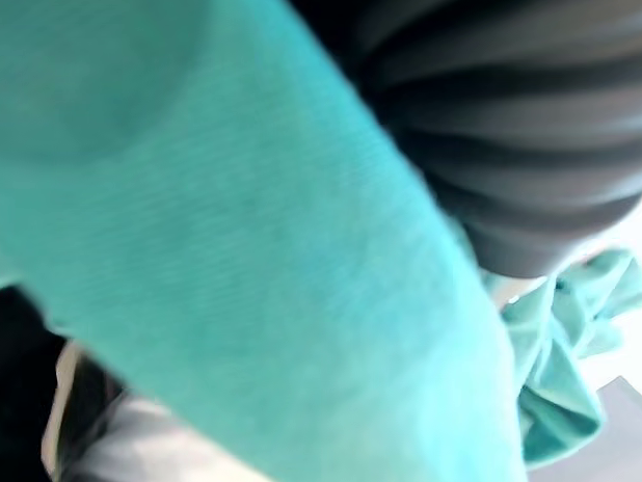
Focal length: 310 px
What's the distance to point (386,357) from the camera position? No need to be exact. Use a full sentence.
Point (386,357) lies at roughly 7 centimetres from the camera.
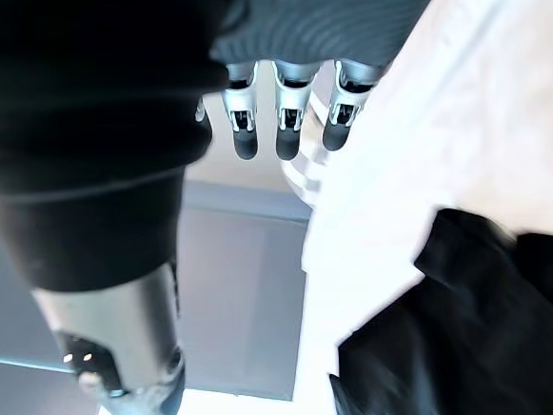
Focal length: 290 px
What's the distance to point (469,285) from the camera position? No need to be exact. Use a full sentence.
Point (469,285) lies at roughly 26 centimetres from the camera.
